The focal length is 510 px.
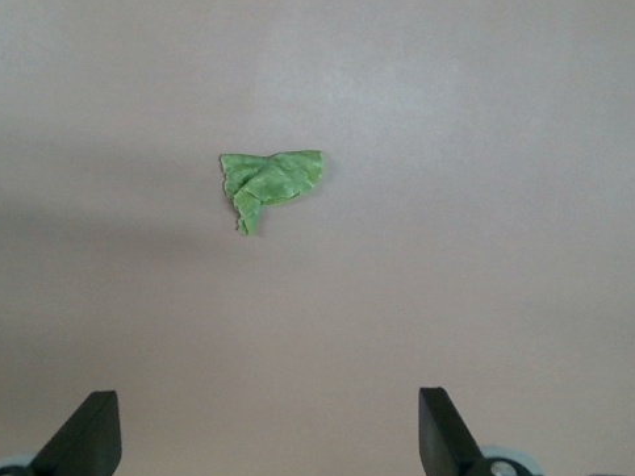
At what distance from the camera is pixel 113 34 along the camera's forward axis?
0.516 meters

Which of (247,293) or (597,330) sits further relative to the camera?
(597,330)

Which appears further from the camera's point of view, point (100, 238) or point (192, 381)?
point (192, 381)

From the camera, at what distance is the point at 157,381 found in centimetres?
60.2

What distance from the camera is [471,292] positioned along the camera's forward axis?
61.9 centimetres

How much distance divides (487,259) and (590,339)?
0.178 metres

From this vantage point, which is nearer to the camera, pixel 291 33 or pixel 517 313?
pixel 291 33

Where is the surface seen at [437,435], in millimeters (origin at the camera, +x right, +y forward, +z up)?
(30, 131, -50)

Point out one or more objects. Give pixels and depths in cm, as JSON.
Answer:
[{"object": "wrinkly green lettuce", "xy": [268, 184], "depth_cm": 55.5}]

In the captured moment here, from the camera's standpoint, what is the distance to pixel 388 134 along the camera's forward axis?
569 mm

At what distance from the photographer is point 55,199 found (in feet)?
1.792

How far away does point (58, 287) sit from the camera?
56.7 cm

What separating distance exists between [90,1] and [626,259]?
2.242 ft

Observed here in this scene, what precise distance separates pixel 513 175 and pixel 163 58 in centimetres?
41.4

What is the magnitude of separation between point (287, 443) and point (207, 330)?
0.176 meters

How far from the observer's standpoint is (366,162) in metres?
0.573

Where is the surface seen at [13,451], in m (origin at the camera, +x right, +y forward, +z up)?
(-0.360, 0.602, -0.253)

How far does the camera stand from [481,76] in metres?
0.565
